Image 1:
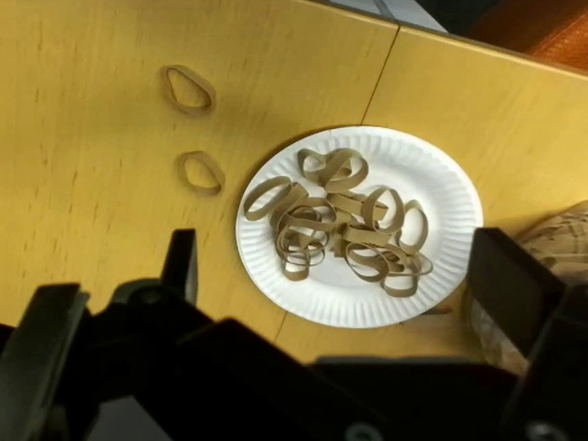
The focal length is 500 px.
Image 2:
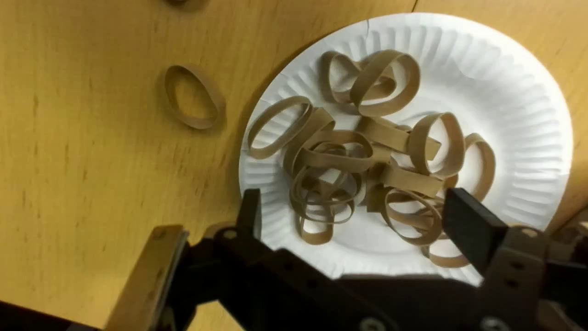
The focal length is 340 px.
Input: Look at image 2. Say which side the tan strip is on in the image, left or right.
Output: Left.
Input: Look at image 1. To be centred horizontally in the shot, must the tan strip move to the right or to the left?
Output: Right.
